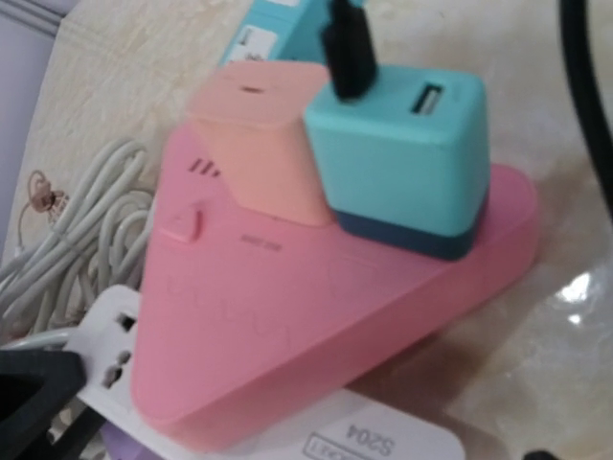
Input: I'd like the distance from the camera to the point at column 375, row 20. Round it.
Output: about 23cm
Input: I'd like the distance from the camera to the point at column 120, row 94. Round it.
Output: about 44cm
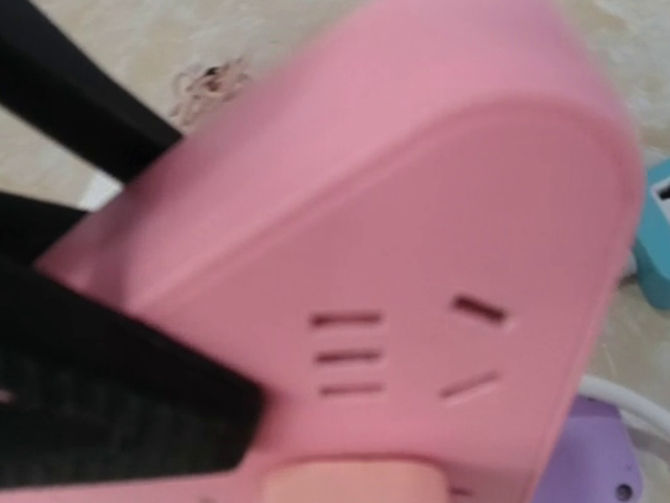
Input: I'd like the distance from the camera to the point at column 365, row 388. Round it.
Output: about 7cm
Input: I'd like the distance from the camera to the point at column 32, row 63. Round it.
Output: about 8cm
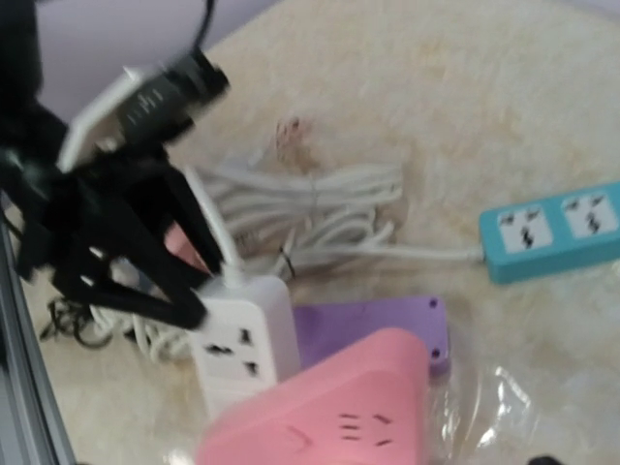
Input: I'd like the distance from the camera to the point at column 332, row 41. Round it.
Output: about 61cm
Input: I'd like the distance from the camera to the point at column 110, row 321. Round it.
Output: about 38cm
